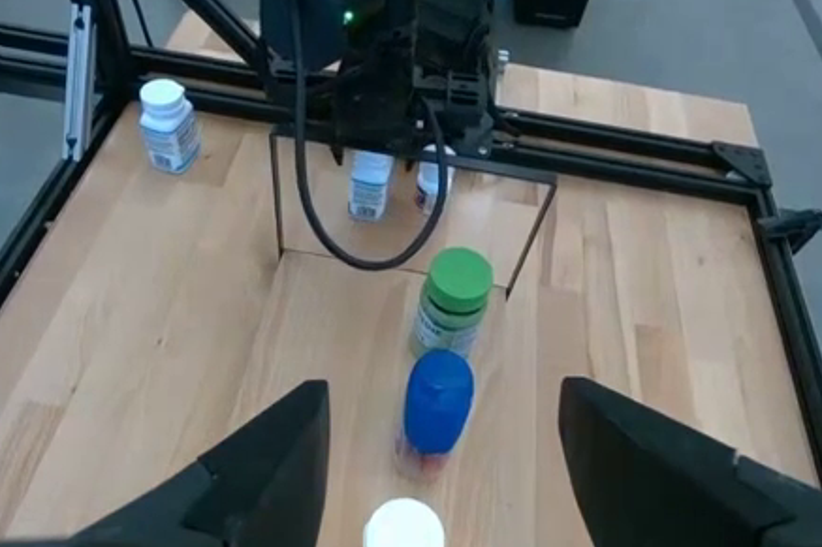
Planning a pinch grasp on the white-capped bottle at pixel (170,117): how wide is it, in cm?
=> 5.3 cm
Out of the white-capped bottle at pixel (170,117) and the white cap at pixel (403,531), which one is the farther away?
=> the white-capped bottle
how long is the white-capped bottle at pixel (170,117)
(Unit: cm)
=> 9.0 cm
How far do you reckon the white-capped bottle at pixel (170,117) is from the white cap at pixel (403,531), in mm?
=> 453 mm
